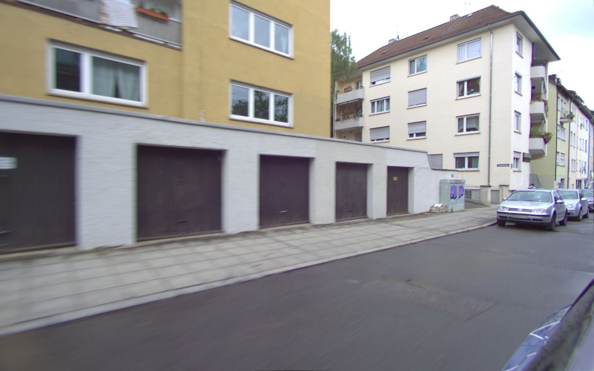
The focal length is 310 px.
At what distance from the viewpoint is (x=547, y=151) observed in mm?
29915

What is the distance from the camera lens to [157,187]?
273 inches

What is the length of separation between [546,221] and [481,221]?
2076 mm

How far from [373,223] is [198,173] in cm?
631

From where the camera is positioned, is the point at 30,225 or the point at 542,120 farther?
the point at 542,120

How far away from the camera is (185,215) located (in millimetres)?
7322

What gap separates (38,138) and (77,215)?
1.51m

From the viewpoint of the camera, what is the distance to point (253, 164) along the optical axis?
829 cm

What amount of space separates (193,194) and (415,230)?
690 centimetres

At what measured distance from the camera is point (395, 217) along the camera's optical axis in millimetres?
12419

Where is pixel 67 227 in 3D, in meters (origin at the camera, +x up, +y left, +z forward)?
(-0.84, 4.32, 5.90)

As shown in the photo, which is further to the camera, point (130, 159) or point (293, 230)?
point (293, 230)

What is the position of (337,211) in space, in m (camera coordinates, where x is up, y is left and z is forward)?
(-1.01, -1.57, 10.84)

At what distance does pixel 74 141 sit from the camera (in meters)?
5.95

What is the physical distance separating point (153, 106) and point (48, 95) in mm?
2598

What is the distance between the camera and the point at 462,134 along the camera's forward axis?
83.4 ft

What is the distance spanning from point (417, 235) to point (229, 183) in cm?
557

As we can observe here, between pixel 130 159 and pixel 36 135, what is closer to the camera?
pixel 36 135

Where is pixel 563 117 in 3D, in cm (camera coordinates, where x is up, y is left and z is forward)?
(689, -2985, 3387)

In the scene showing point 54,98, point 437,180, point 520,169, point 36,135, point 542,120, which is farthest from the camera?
point 542,120

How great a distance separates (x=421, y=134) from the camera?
2927 centimetres

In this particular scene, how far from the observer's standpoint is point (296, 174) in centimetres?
961

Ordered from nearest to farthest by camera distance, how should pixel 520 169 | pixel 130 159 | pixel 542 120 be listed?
pixel 130 159
pixel 520 169
pixel 542 120
